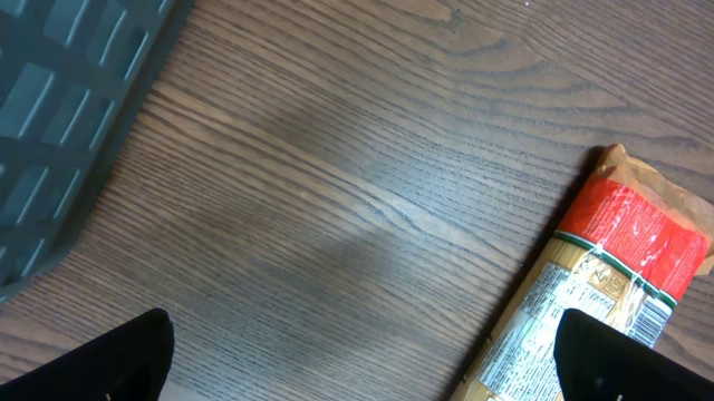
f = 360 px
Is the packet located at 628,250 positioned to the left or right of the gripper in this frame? Right
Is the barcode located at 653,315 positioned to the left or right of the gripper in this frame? Right
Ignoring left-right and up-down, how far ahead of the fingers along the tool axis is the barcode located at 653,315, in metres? 0.087 m
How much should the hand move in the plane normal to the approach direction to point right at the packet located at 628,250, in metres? Right by 0.154 m and down by 0.043 m
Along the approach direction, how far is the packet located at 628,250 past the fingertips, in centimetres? 10.1 cm
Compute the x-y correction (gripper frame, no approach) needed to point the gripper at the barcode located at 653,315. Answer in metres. Right by 0.171 m and down by 0.079 m
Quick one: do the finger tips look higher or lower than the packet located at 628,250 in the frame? Lower
